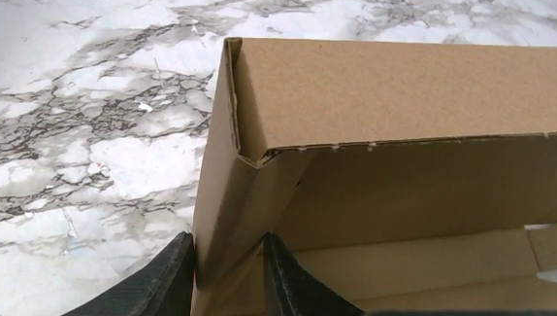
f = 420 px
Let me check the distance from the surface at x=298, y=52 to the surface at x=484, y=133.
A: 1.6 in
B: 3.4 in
A
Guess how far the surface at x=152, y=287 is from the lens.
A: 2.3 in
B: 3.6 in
B
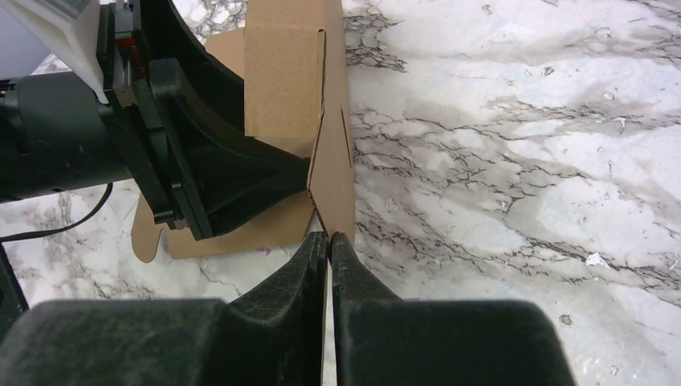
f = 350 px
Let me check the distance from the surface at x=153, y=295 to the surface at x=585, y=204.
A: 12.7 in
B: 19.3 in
A
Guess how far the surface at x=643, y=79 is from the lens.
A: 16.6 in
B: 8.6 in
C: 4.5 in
B
